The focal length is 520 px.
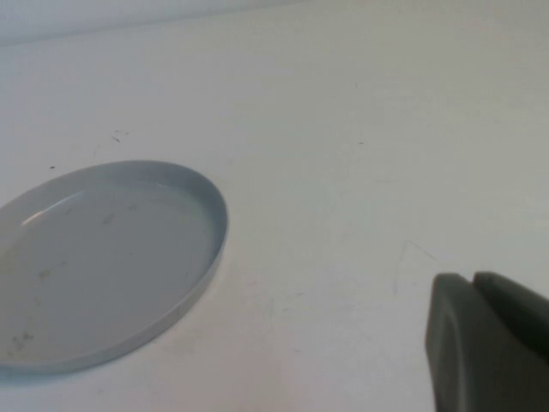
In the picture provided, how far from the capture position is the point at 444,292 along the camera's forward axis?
0.111 meters

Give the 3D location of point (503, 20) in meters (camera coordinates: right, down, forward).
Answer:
(0.270, -0.231, 0.616)

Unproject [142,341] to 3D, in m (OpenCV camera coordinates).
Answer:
(-0.075, 0.071, 0.300)

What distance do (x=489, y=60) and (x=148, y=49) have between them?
41.8 cm

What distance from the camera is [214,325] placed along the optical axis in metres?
0.305

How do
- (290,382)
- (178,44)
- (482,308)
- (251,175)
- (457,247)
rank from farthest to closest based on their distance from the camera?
(178,44)
(251,175)
(457,247)
(290,382)
(482,308)

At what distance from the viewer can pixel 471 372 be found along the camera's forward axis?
0.078m

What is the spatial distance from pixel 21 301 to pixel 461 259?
27.9cm

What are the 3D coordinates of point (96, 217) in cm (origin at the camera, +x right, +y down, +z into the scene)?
(-13.4, 0.0, 39.7)

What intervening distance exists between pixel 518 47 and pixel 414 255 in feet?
1.129

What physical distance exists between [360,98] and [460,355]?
17.17 inches

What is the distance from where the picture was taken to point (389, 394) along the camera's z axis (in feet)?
0.846

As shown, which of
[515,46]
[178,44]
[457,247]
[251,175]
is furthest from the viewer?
[178,44]

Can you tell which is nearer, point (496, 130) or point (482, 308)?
point (482, 308)

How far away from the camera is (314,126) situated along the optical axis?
0.473 metres

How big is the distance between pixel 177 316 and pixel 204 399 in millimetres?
58

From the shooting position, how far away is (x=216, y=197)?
1.258 feet

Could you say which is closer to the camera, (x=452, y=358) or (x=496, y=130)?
(x=452, y=358)

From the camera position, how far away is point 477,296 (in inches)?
4.01

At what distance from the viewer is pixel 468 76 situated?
0.512m

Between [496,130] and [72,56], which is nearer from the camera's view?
[496,130]

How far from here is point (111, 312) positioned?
320 mm

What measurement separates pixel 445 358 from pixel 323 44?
571 mm
